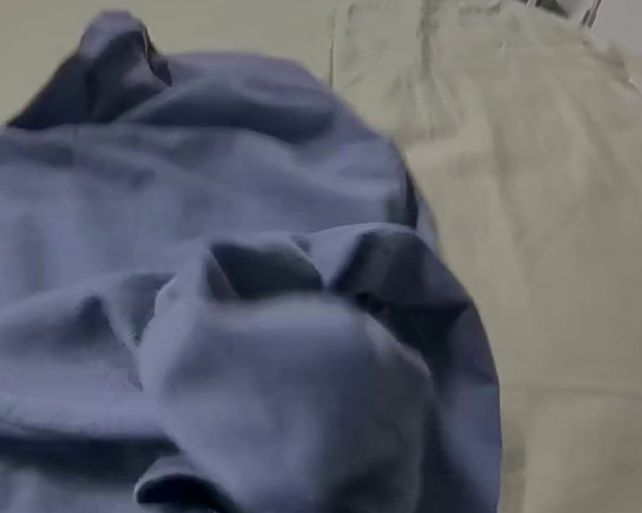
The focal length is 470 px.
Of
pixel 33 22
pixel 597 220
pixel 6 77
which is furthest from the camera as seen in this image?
pixel 33 22

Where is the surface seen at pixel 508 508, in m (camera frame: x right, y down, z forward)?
(0.069, 0.085, 0.141)

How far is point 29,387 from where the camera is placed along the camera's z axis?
5.15 inches

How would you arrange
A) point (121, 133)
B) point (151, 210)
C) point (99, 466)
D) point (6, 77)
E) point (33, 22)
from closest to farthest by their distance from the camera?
point (99, 466) → point (151, 210) → point (121, 133) → point (6, 77) → point (33, 22)

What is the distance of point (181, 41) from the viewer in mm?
362

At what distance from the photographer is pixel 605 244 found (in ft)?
0.84

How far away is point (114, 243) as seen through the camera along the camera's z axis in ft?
0.59

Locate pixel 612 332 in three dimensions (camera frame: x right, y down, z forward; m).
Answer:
(0.148, 0.031, 0.209)

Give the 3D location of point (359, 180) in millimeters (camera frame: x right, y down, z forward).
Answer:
(18, -37, 225)

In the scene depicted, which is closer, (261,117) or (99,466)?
(99,466)

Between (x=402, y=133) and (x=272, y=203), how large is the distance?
0.13 metres

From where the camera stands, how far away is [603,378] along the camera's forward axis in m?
0.19

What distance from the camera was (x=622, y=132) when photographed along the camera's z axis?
395mm

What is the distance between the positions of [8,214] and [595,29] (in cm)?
346.2

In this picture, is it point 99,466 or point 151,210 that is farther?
point 151,210

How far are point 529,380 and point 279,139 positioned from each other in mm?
167

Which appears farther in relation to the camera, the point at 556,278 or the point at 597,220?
the point at 597,220

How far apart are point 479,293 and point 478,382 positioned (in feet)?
0.21

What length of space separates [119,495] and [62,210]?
0.13m

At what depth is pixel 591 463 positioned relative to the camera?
0.517 ft

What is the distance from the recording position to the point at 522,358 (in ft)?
0.62

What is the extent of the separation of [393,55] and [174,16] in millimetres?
206

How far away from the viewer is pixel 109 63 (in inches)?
9.17
